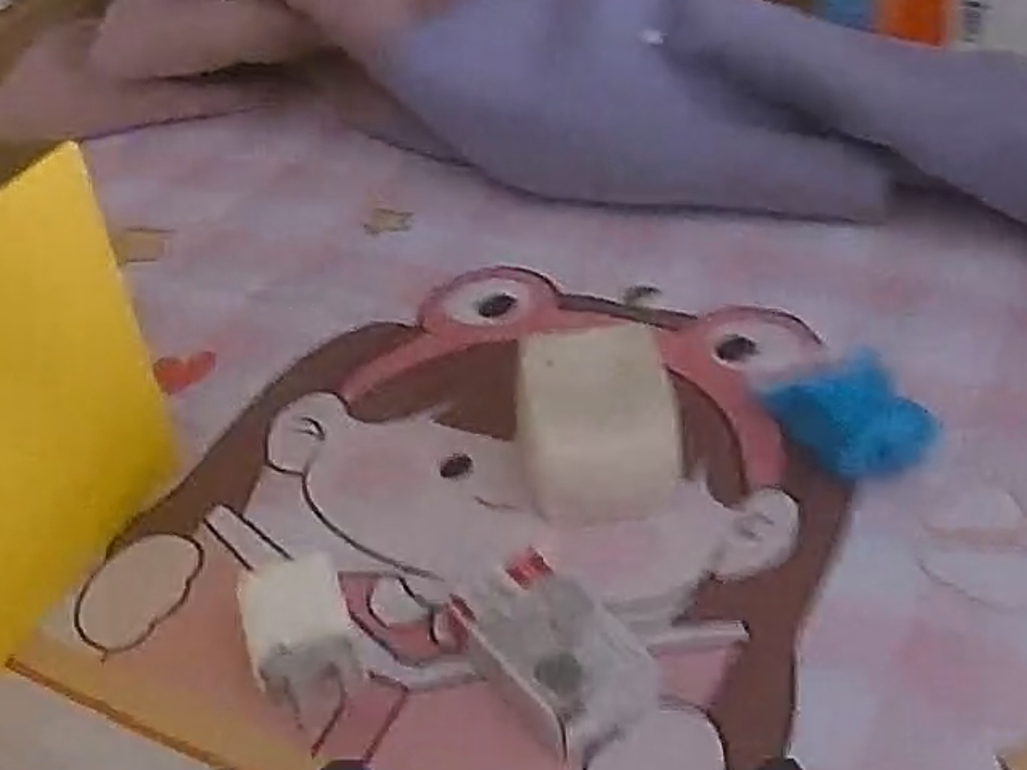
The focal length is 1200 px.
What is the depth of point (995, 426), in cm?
35.7
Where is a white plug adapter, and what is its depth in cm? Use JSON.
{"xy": [299, 622], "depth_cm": 29.1}
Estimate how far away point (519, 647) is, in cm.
29.2
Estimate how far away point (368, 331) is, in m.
0.416
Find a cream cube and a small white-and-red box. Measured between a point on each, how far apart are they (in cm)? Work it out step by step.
Cream cube: pixel (597, 421), depth ≈ 32.9 cm
Small white-and-red box: pixel (556, 663), depth ≈ 28.8 cm
Difference across the image ≈ 6.2 cm
Depth difference = 32.9 - 28.8 = 4.1 cm
Total distance = sqrt(difference across the image^2 + depth difference^2) = sqrt(6.2^2 + 4.1^2) = 7.4 cm
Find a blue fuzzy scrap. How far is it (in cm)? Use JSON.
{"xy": [846, 421], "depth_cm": 33.7}
